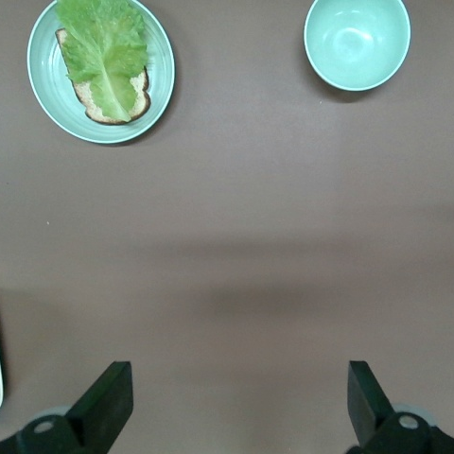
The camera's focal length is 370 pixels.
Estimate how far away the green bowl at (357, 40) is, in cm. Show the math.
Actual size ≈ 13.1 cm
Edge pixels: (305, 45), (408, 45)
Apparent size = 408 - 305 = 103 px
Distance from the camera = focal length · actual size / apparent size = 370 · 13.1 / 103 = 47.1 cm
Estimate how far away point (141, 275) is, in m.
0.569
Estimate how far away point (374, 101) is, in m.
0.522
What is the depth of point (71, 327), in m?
0.586
